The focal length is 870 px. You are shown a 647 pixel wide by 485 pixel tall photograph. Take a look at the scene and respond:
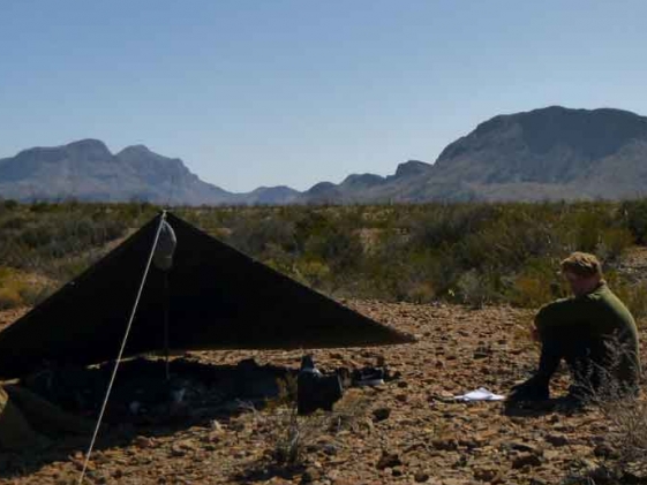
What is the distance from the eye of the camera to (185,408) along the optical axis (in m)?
6.24

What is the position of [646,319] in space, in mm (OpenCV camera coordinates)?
(3554, 851, 9729)

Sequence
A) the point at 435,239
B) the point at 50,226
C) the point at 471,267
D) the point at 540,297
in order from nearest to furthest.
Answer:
the point at 540,297, the point at 471,267, the point at 435,239, the point at 50,226

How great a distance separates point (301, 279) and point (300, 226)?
7.69m

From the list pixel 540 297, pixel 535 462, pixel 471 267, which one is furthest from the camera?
pixel 471 267

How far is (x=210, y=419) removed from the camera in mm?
6106

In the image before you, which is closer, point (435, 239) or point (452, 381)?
point (452, 381)

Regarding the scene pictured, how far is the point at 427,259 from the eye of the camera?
50.9 feet

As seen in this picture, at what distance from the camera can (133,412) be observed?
6.24 meters

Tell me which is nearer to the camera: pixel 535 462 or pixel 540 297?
pixel 535 462

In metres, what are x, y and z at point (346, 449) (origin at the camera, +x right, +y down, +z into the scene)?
(0.14, 1.26, 5.28)

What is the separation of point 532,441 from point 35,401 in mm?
3297

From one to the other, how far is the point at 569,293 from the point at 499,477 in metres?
6.83

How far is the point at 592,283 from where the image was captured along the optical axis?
19.7ft

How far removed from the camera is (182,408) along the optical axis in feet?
20.4

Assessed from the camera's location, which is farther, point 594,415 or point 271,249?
point 271,249

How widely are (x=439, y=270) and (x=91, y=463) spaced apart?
31.9 ft

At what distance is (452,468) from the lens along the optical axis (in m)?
4.85

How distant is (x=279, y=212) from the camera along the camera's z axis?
28.5 metres

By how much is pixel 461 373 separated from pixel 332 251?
11.3 metres

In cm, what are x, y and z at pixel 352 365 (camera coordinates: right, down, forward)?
(25, 106, 752)

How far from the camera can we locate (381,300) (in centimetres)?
1259

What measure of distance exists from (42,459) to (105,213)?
22.0 metres
